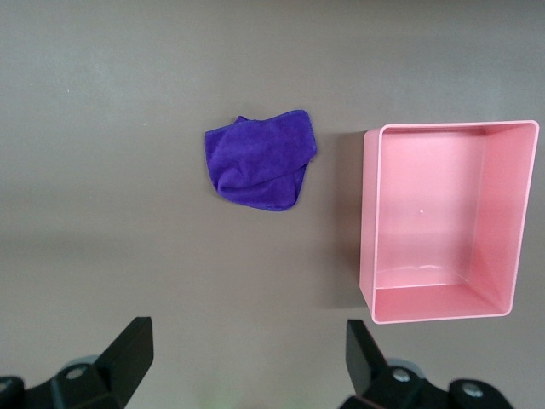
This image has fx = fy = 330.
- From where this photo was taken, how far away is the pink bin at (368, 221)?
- In camera coordinates, the pink bin at (368, 221) has a depth of 21.9 inches.
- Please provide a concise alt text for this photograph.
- A purple cloth lies beside an empty pink bin on a plain grey surface, with two black gripper fingers visible at the bottom edge.
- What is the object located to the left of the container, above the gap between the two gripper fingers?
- It is a crumpled purple cloth.
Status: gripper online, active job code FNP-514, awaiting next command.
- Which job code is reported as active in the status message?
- The active job code is FNP-514.
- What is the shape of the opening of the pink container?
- The opening of the pink container is roughly rectangular.
